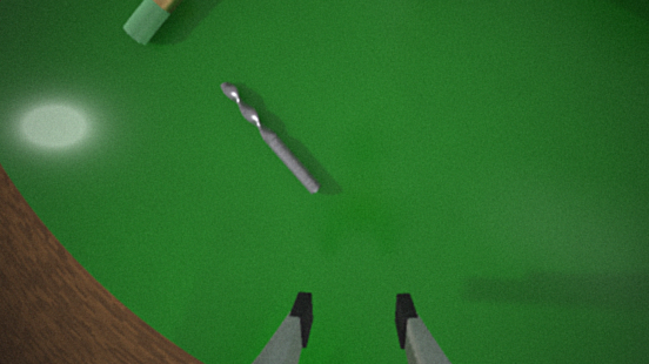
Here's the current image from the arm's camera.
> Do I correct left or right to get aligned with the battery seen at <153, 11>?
Left.
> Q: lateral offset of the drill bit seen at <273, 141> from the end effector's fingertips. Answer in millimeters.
53 mm to the left.
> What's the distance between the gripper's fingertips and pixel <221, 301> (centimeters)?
12.6 cm.
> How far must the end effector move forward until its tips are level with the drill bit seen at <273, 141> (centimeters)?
4.9 cm.
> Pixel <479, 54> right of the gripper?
Yes.
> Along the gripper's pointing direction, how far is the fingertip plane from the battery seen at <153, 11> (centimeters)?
3.9 cm.
